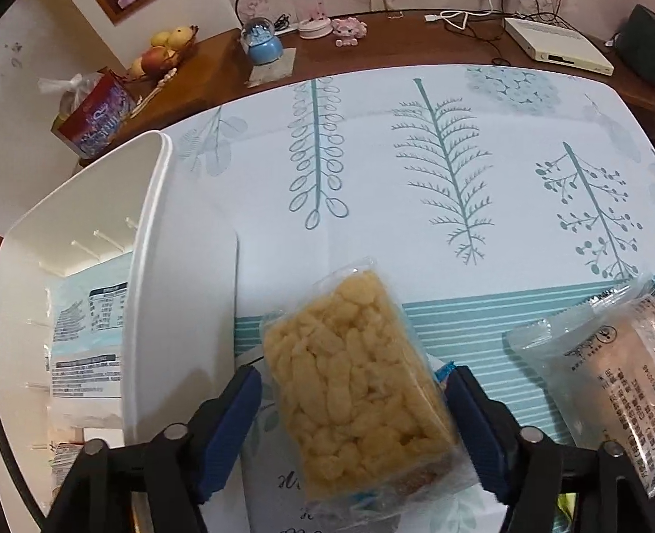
How much distance separates the camera from point (600, 385)? [meters] 0.085 metres
At what distance from the camera does point (566, 198) appear? [meters] 0.151 metres
Give me the range from the camera to point (271, 341). [meters] 0.131 metres
Depth to point (253, 93), please. [meters] 0.720 metres
Measure the straight-line distance from point (253, 93) to point (238, 75). [meters] 0.096 metres
dist point (566, 198) to point (589, 339)? [meters] 0.098 metres
Point (589, 339): less than 0.06 metres from camera? No
